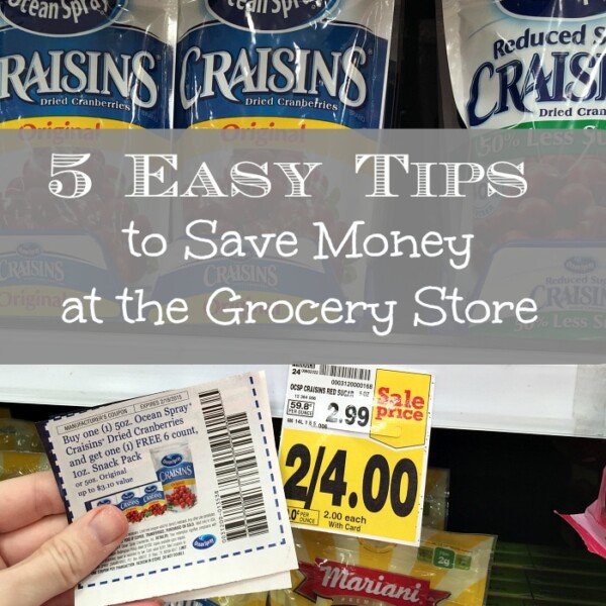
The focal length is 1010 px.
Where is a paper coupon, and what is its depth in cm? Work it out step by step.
Pixel: (180, 490)
Opposite edges: (55, 417), (295, 561)
Span in the image = sqrt((295 - 55)^2 + (561 - 417)^2) = 280 px
True span ≈ 10.8 cm
Depth = focal length * true span / span in the image = 1010 * 10.8 / 280 = 39.0 cm
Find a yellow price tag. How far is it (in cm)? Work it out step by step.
Pixel: (357, 451)
Opposite edges: (355, 369), (361, 536)
Span in the image = sqrt((361 - 355)^2 + (536 - 369)^2) = 167 px
True span ≈ 6.5 cm
Depth = focal length * true span / span in the image = 1010 * 6.5 / 167 = 39.3 cm
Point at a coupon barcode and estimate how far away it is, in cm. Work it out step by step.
Pixel: (233, 469)
Opposite edges: (215, 390), (249, 535)
Span in the image = sqrt((249 - 215)^2 + (535 - 390)^2) = 149 px
True span ≈ 5.8 cm
Depth = focal length * true span / span in the image = 1010 * 5.8 / 149 = 39.3 cm
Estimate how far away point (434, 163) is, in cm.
40.6
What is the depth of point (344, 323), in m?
0.404
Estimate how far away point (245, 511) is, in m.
0.388
